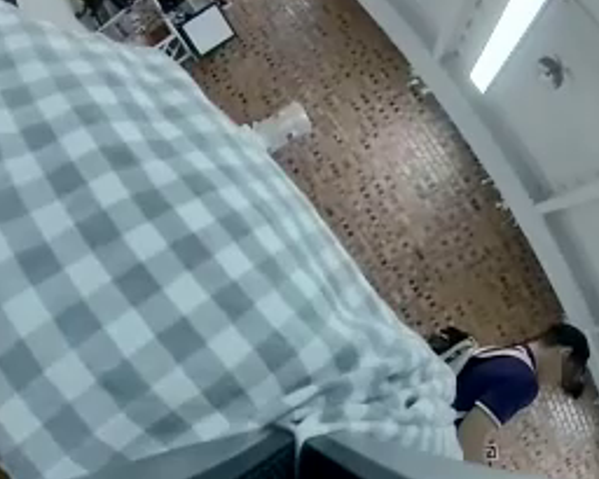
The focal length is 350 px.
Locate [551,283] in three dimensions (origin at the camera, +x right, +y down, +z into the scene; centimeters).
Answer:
(241.8, 40.5, 296.7)

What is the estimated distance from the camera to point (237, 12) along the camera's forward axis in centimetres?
339.3

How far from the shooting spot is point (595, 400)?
283.1 centimetres

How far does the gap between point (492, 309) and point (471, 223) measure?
2.703 ft

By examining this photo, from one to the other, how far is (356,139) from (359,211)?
681mm

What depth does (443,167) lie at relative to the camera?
3119 millimetres

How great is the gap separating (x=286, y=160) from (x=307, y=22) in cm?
152.1

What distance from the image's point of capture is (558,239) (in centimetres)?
298.0

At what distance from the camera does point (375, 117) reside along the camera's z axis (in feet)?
10.501

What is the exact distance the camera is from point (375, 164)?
316.1 centimetres

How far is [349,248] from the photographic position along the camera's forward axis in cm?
310.8

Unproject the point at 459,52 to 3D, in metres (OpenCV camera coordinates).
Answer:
(1.580, -1.873, 3.136)

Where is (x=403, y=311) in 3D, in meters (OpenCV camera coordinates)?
(0.927, 0.641, 3.028)

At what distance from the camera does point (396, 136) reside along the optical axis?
3.172 metres

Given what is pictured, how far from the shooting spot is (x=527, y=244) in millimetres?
3009

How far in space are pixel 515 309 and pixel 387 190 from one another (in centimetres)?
165.2

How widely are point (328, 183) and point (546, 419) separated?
10.472 feet

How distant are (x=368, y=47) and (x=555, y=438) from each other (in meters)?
4.398
